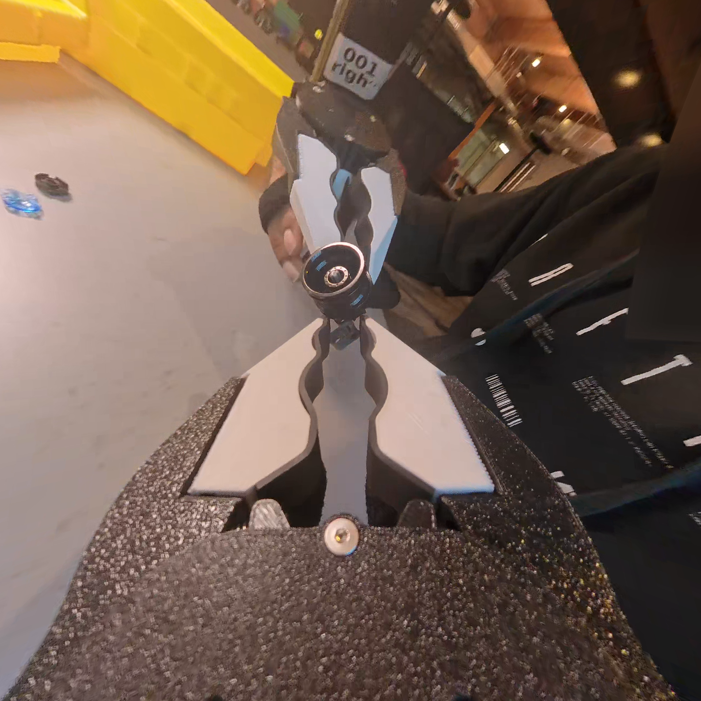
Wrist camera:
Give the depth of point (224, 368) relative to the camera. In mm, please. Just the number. 195
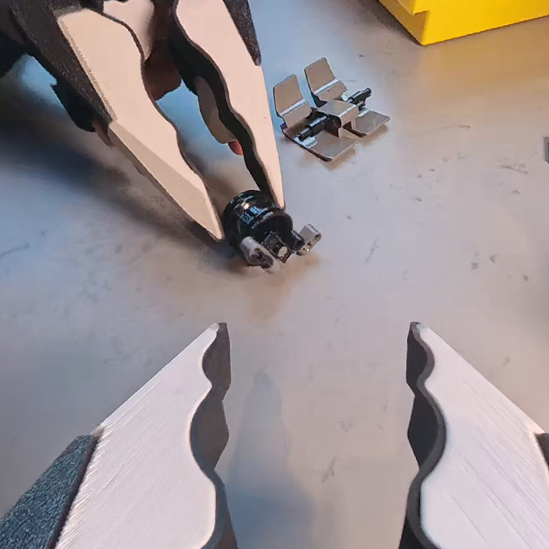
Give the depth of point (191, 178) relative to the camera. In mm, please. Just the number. 229
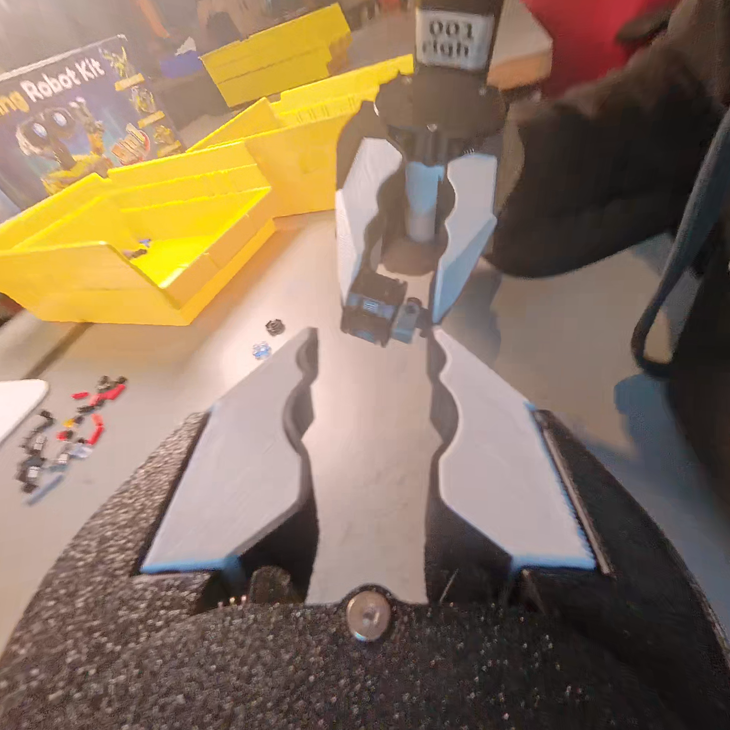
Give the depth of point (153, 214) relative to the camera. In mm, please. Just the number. 567
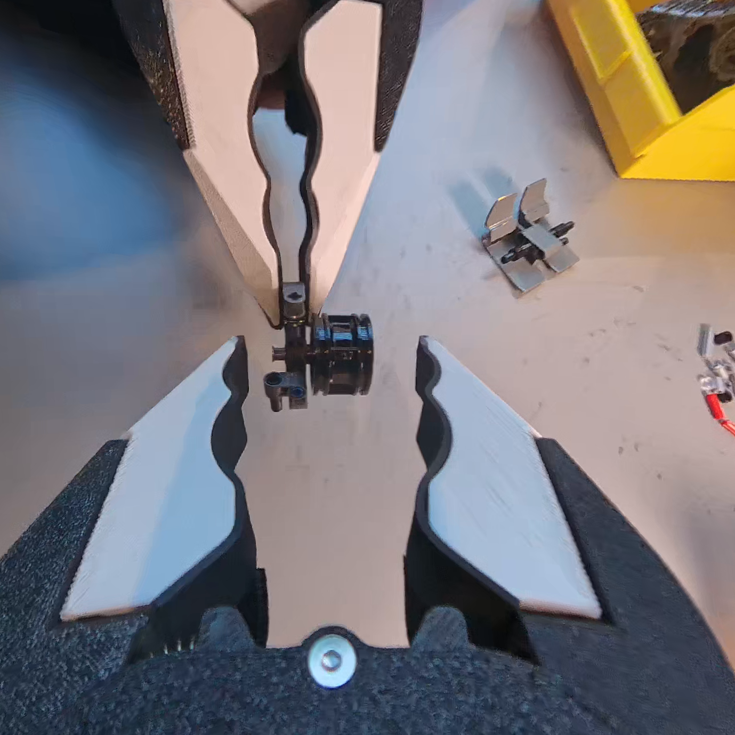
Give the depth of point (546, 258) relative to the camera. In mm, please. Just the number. 269
